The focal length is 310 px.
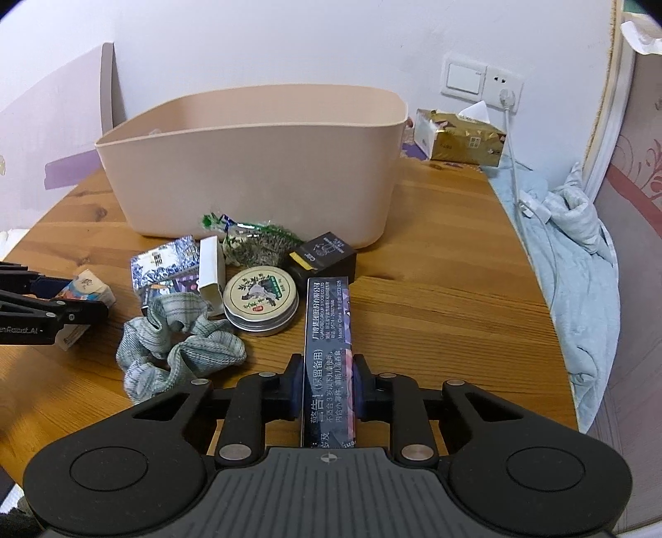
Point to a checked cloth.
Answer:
(178,344)

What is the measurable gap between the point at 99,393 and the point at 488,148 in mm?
582

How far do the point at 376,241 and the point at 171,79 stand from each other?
26.40 inches

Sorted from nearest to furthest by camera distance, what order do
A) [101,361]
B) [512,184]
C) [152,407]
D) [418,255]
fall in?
[152,407] < [101,361] < [418,255] < [512,184]

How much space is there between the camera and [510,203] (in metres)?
0.46

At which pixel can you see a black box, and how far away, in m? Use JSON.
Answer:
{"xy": [325, 255], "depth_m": 0.223}

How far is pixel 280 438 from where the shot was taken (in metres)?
0.16

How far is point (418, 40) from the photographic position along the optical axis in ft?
1.42

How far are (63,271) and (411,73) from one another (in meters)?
0.67

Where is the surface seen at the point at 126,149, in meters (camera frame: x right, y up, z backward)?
(-0.172, 0.120, -0.200)

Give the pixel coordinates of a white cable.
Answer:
(509,131)

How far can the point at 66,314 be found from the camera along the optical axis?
158mm

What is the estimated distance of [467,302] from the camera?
0.24m

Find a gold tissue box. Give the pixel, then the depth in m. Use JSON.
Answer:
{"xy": [459, 139], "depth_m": 0.407}

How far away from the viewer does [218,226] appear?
21.0 centimetres

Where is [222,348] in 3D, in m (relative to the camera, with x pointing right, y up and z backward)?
(-0.064, -0.034, -0.175)

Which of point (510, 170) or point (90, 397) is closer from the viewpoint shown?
point (90, 397)

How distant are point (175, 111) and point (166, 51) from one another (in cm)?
38.8

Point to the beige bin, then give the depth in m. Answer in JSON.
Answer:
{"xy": [257, 166], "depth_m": 0.206}

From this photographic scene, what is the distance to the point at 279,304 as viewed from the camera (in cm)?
20.6

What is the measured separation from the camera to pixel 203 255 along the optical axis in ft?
0.74

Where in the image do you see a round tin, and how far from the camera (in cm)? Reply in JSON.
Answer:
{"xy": [261, 298], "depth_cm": 20.9}

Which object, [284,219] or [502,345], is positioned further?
[284,219]
